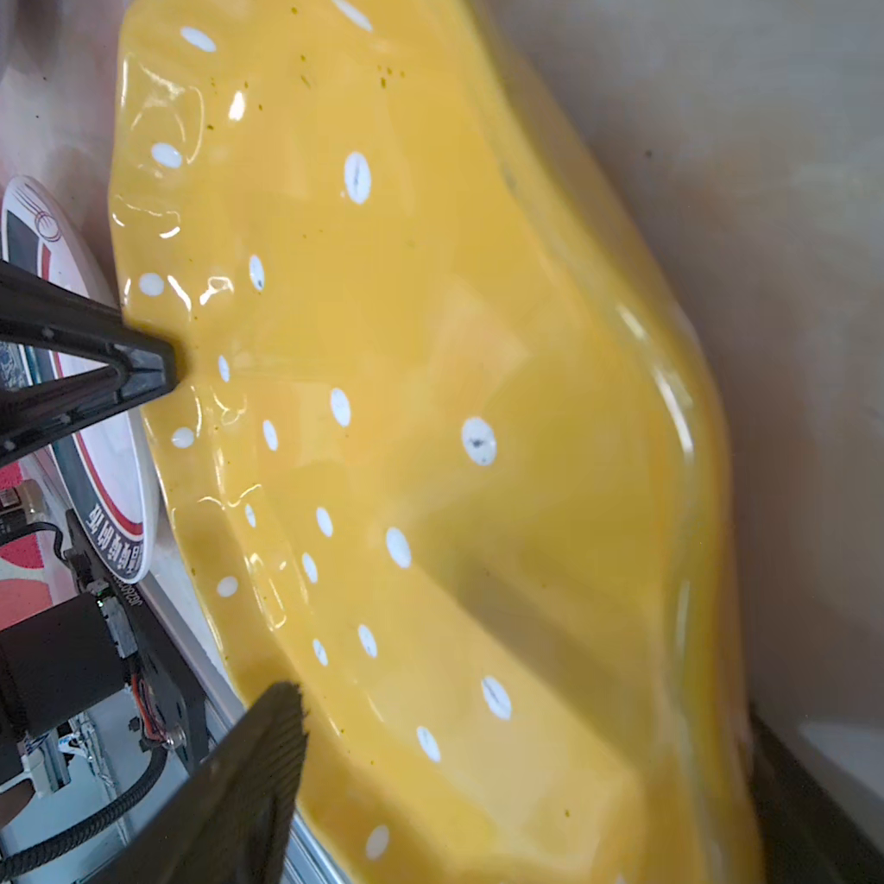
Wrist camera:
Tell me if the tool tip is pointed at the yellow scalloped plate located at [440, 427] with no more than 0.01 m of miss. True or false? false
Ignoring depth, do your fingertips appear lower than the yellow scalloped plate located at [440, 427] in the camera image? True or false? true
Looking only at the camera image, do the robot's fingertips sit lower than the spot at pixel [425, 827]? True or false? false
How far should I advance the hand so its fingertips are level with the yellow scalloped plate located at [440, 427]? 30 mm
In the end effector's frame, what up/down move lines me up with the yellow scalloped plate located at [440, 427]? 32 mm up
